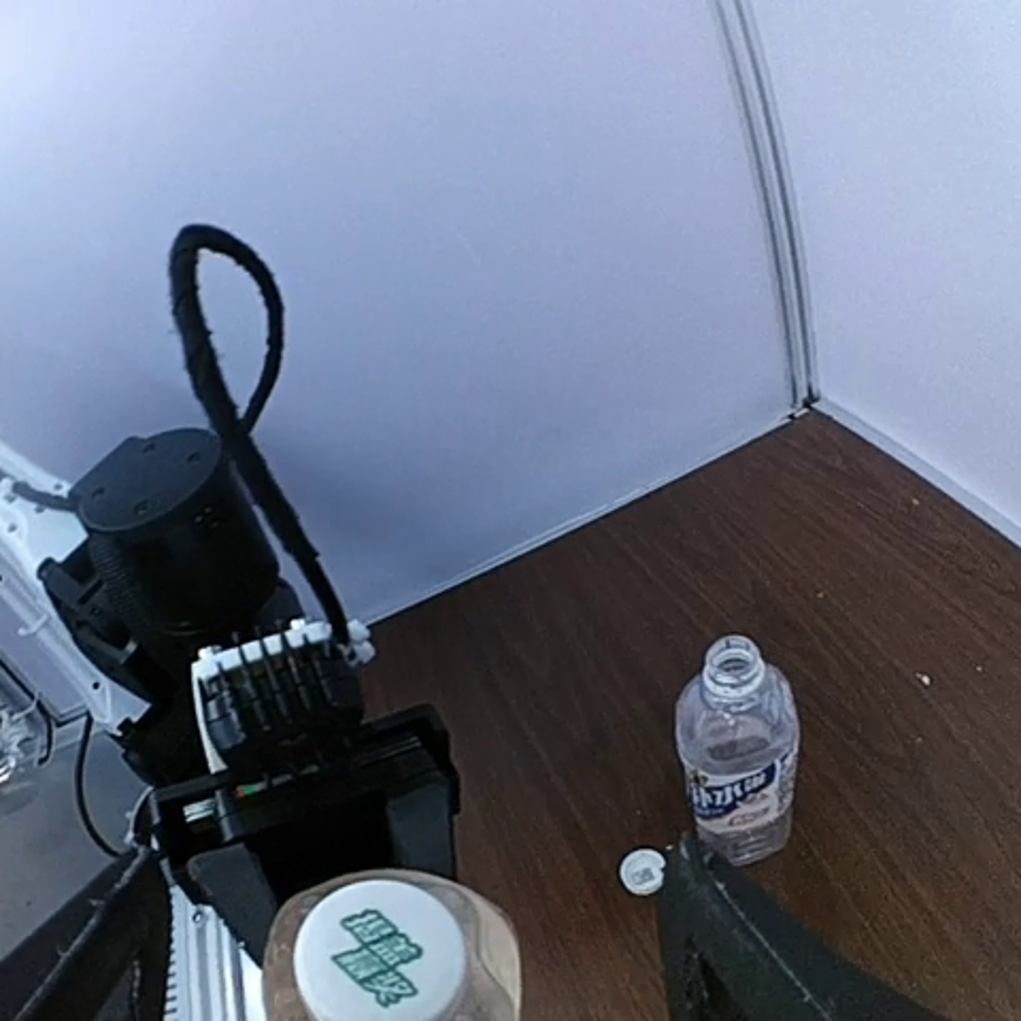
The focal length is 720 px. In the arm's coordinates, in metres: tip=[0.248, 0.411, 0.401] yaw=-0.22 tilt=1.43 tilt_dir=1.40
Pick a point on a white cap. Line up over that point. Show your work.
White cap: at (381, 951)
Going straight down, the gripper lands at: (457, 939)
Gap right in the image ≈ -0.012 m
Gap up in the image ≈ -0.002 m
Image right, in the arm's axes = (cos(yaw), sin(yaw)) = (cos(-0.22), sin(-0.22)) = (0.976, -0.218)
Image up, in the arm's axes = (-sin(yaw), cos(yaw)) = (0.218, 0.976)
Move = gap right · image right + gap up · image up = -0.012 · (0.976, -0.218) + (-0.002) · (0.218, 0.976) = (-0.012, 0.001) m
Goal = tip + move = (0.248, 0.411) + (-0.012, 0.001) = (0.236, 0.412) m
Length of the move = √((-0.012)² + 0.001²) = 0.012 m
Lined up before the move (within 0.02 m)? 0.012 < 0.02, so yes
